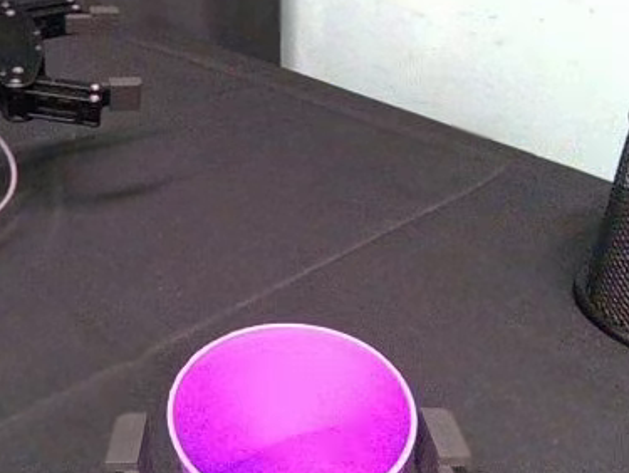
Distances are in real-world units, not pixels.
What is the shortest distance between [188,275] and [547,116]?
1.867ft

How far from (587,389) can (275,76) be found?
45.5cm

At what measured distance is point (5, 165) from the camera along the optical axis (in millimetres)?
471

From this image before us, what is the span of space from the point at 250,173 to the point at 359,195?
0.269 feet

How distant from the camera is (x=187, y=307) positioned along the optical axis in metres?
0.336

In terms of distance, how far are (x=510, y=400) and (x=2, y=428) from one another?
21.2cm

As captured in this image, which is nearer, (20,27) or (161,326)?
(161,326)

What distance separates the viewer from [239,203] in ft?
1.419

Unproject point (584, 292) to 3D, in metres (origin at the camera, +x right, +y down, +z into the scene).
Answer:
(0.134, 0.028, 0.350)

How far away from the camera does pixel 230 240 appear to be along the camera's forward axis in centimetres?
39.3

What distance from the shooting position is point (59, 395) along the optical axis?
0.279m

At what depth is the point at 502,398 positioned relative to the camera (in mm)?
290

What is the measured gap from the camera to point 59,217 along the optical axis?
410mm

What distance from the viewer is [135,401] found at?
27.7 cm

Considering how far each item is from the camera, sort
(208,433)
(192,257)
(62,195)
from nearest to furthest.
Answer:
(208,433) < (192,257) < (62,195)

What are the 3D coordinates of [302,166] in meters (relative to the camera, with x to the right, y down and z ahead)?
(-0.009, -0.051, 0.483)

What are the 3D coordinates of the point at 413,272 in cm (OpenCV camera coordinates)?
(5.3, 2.0, 37.1)

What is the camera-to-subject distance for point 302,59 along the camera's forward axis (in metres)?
1.094

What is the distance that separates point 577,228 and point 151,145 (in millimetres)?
308

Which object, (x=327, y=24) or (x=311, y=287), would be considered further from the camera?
(x=327, y=24)

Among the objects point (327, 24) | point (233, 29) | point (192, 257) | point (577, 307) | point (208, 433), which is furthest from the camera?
point (327, 24)

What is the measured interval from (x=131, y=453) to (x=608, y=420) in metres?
0.211

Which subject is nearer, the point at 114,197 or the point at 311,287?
the point at 311,287
